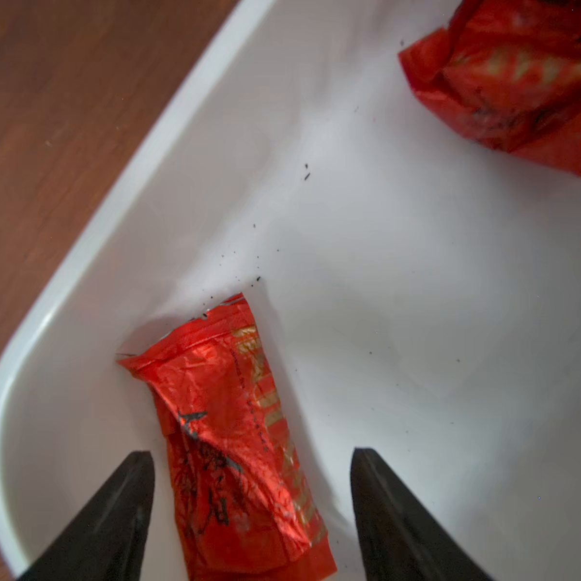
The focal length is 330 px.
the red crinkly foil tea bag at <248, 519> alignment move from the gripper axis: 0.4 cm left and 3.3 cm down
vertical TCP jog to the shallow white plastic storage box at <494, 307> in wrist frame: 2.6 cm up
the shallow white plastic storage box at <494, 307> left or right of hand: right
